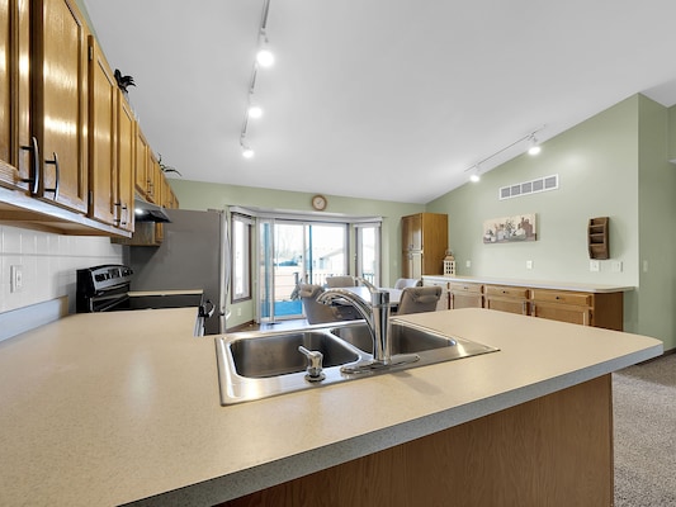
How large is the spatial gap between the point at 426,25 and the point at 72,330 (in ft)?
9.60

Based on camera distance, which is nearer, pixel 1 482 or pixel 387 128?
pixel 1 482

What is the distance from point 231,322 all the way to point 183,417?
4.55m

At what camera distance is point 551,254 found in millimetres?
4107

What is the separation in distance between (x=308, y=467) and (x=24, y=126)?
982 millimetres

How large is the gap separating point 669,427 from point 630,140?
2.82 meters

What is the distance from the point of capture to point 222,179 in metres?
4.58

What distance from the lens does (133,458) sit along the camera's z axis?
0.48m

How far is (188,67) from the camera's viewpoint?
2.42 metres

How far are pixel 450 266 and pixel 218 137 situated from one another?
4.12 m

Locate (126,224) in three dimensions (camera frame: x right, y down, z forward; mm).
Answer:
(-1080, -144, 1553)

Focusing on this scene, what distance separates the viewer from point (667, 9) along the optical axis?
2399 mm

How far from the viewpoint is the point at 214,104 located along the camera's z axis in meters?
2.89

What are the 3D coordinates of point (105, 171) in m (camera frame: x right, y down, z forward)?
(-0.98, -0.34, 1.29)

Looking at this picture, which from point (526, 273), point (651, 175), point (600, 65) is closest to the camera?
point (600, 65)

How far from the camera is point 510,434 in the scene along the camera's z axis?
3.14 feet

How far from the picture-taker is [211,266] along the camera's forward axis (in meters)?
2.81

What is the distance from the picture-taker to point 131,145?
1.73m

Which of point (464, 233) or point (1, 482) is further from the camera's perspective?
point (464, 233)

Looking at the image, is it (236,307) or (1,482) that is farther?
(236,307)

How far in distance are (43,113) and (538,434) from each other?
171cm

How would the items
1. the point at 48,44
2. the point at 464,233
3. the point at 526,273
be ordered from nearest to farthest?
the point at 48,44
the point at 526,273
the point at 464,233

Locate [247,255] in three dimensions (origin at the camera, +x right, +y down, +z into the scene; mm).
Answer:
(-1579, 36, 5368)
